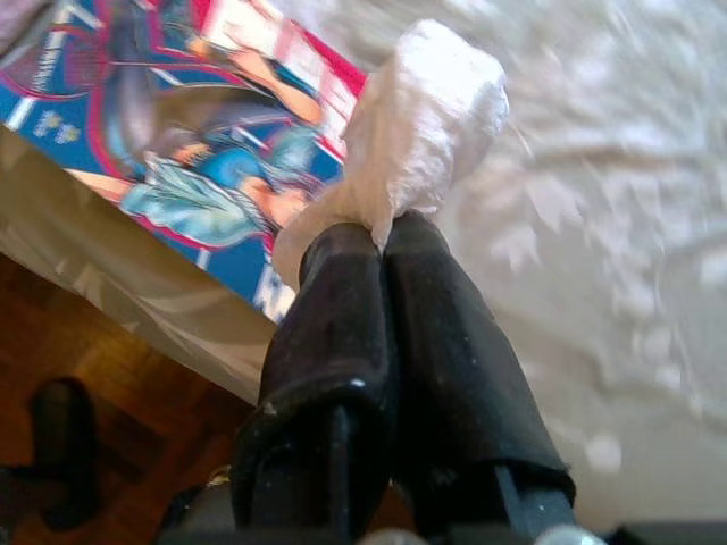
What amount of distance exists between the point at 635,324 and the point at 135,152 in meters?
0.33

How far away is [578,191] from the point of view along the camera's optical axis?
11.89 inches

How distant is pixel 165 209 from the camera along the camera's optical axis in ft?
0.79

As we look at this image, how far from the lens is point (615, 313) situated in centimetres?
30.2

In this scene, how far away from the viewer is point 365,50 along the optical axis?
27.4cm

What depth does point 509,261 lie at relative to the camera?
29.1 centimetres

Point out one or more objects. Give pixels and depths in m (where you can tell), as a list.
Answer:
- crumpled white paper wad (426, 108)
- colourful magazine (172, 149): 0.247 m

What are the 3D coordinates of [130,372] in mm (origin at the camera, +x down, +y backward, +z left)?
(164, -718, 368)

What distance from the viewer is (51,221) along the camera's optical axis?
0.28 metres

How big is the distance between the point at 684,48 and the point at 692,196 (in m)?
0.11

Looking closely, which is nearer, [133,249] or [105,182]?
[105,182]

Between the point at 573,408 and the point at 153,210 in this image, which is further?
the point at 573,408

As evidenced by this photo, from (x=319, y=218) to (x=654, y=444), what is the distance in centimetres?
31.5

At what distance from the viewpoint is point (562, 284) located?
11.73 inches

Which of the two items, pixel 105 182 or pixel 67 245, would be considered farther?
pixel 67 245

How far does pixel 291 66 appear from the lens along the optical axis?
0.862 feet

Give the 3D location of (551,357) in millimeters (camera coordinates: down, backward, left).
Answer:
(57, -295, -123)

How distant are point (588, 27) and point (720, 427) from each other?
285 mm
